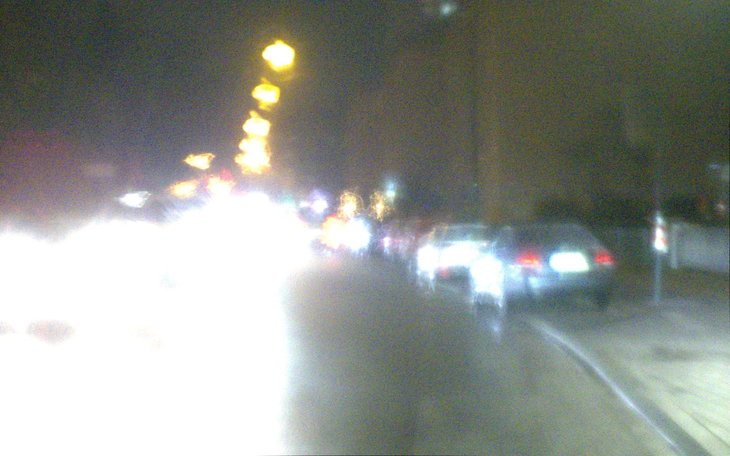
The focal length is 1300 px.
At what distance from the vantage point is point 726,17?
224 ft

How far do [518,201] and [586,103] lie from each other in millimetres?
6242

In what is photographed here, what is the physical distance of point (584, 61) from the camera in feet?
223

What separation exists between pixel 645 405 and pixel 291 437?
3056 mm

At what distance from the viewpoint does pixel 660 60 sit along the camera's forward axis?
6822 centimetres

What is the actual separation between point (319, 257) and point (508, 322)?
31.5m

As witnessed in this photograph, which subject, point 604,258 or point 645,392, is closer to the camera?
point 645,392

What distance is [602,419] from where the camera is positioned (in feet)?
32.1

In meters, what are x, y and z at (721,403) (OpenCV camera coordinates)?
(2.92, 1.45, 10.58)

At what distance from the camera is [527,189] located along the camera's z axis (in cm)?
6810

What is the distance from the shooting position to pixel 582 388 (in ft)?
38.3

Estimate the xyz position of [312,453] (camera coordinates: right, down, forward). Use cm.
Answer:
(-32, 147, 836)

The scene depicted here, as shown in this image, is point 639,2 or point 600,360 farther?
point 639,2

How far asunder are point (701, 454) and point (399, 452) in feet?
6.32

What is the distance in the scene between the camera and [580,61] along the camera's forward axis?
68179 millimetres

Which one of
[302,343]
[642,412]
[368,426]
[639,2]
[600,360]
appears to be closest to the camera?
[368,426]

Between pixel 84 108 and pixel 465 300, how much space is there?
2072 centimetres

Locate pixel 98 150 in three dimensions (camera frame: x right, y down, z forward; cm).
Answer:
(-913, -249, 4497)

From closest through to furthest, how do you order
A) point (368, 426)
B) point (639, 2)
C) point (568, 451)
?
point (568, 451)
point (368, 426)
point (639, 2)

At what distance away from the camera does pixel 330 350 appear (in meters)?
15.0

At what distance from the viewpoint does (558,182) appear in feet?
223

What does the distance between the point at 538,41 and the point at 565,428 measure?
60.1 m
